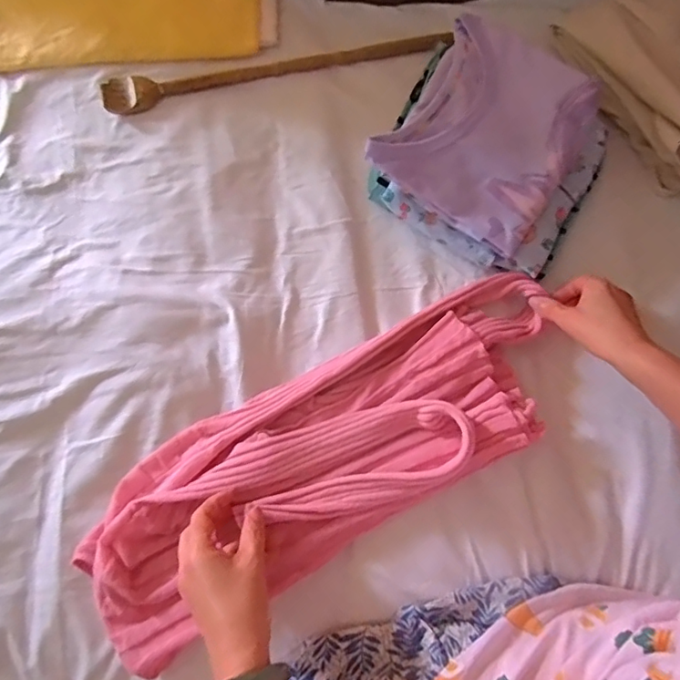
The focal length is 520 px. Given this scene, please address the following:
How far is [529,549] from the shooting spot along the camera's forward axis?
1.703ft

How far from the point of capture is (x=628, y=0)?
620mm

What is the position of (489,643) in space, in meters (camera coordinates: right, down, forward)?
(0.133, 0.271, 0.469)

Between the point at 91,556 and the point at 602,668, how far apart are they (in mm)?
456

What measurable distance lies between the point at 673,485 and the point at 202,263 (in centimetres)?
54.3

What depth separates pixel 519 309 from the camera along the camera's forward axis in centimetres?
59.1

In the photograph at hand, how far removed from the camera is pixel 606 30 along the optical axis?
0.59m

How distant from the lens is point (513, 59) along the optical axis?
54.8cm

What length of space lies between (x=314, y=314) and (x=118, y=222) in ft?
0.81

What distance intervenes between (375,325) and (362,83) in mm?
298

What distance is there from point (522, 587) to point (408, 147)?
447 millimetres

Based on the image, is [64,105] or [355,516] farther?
[64,105]

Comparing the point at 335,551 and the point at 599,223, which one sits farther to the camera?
the point at 599,223

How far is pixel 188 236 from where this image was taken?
588 millimetres

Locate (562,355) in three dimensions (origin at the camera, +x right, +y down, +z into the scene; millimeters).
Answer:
(237, 16, 557)

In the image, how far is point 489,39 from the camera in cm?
56.1

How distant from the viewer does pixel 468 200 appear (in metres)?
0.56

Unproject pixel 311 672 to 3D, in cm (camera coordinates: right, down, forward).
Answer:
(-2.6, 30.1, 47.5)

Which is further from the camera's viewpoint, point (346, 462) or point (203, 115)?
point (203, 115)

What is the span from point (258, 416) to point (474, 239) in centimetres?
29.8

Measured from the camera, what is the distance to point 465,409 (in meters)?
0.52
